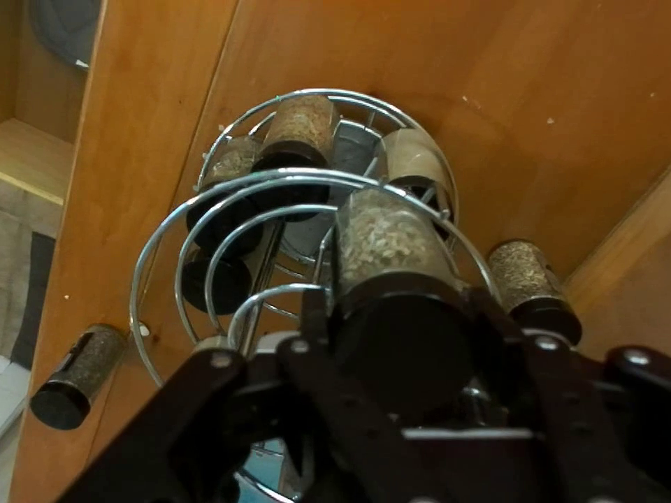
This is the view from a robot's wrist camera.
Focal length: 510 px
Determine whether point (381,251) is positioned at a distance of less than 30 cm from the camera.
Yep.
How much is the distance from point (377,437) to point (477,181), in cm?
31.7
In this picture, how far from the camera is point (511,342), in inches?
5.3
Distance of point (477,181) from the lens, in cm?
37.9
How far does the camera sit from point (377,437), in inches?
3.5
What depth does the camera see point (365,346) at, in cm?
15.5
